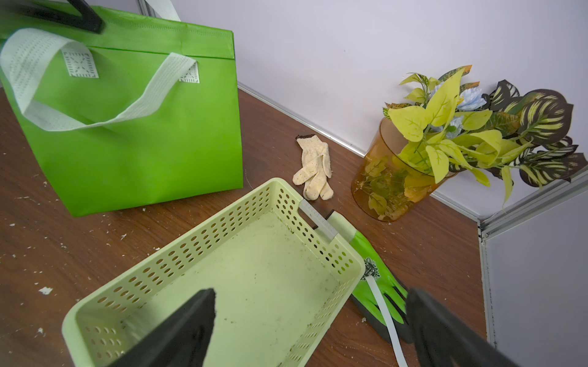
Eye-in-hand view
Am I to the right of the white strip at (x=370, y=279), meaning I should slide left?
A. No
B. Yes
-> A.
Quick sanity check: is the cream glove at (x=313, y=173) closer than 20 cm to the end effector tips?
A. Yes
B. No
-> B.
Do we move right or left to line up with the green glove at (x=393, y=289)?
A. left
B. right
-> B.
With 26 cm more along my pointing direction, would I still be short of the pale green perforated basket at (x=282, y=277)?
A. Yes
B. No
-> B.
